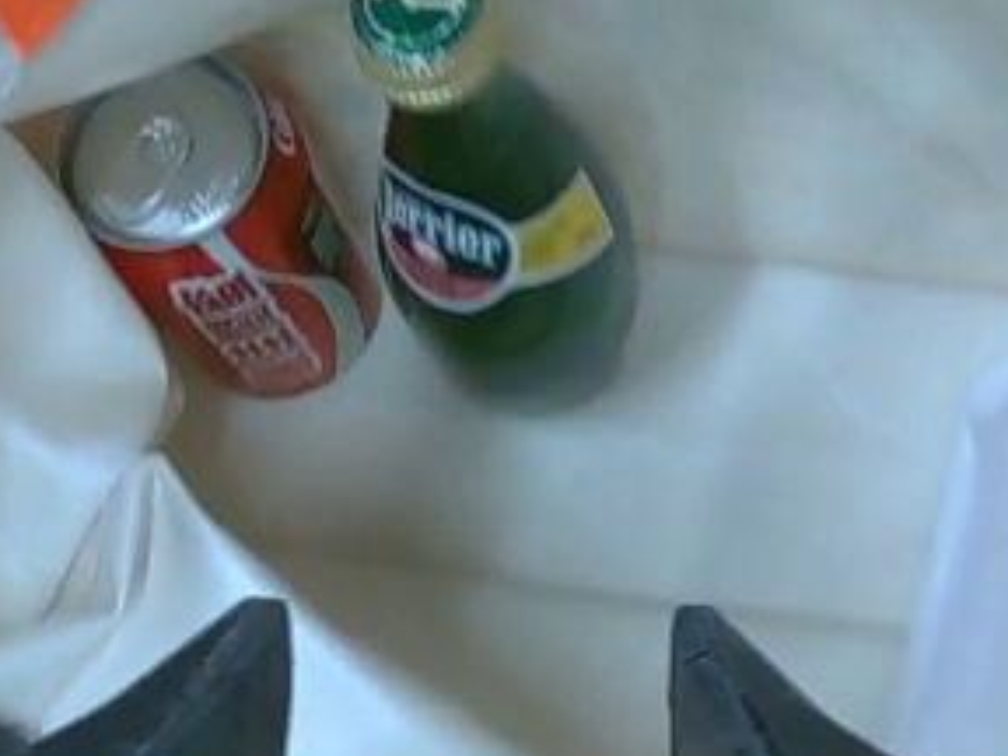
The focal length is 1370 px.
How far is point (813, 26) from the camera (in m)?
0.33
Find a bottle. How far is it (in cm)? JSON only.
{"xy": [502, 225], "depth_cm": 30.1}
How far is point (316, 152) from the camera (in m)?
0.36
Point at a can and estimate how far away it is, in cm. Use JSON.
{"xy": [190, 180], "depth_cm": 32.7}
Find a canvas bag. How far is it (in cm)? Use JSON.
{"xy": [960, 117], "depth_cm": 33.6}
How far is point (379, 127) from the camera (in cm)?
35.8
